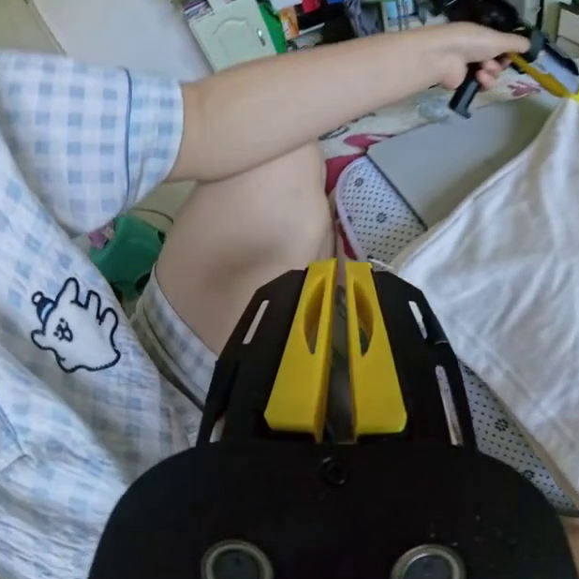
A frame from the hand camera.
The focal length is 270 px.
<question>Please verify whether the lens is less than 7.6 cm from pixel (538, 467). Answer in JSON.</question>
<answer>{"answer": false}</answer>
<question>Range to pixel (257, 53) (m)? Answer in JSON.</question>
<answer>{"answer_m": 1.506}</answer>
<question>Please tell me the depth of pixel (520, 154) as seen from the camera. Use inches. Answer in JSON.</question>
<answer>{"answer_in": 10.5}</answer>
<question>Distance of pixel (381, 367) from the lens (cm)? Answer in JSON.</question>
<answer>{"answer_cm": 7.1}</answer>
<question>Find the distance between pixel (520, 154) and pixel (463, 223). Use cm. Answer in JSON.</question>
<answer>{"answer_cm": 18.0}</answer>
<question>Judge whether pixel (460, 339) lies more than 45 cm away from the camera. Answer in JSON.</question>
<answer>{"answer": false}</answer>
